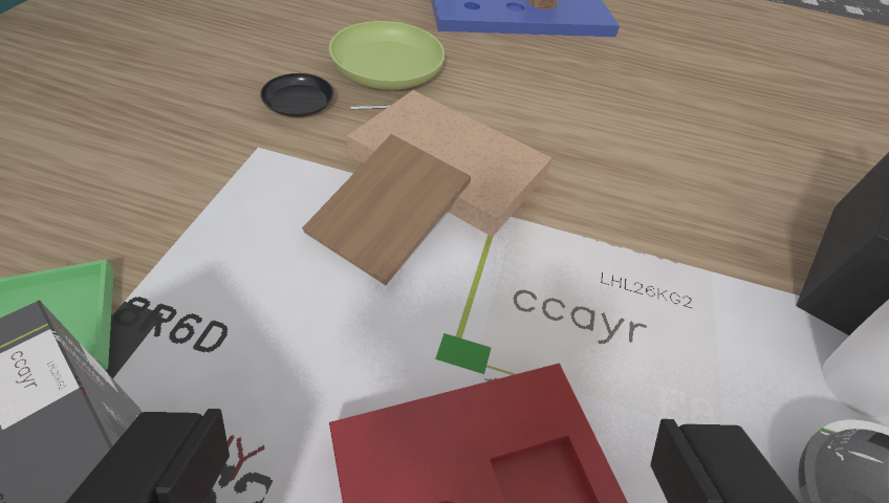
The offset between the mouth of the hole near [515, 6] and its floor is 0.3 cm.
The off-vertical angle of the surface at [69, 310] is 90°.
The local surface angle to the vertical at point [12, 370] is 90°.
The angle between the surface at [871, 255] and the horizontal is 90°.
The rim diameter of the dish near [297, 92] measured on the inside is 5.5 cm.
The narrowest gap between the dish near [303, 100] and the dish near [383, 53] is 1.5 cm.
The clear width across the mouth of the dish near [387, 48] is 9.7 cm.
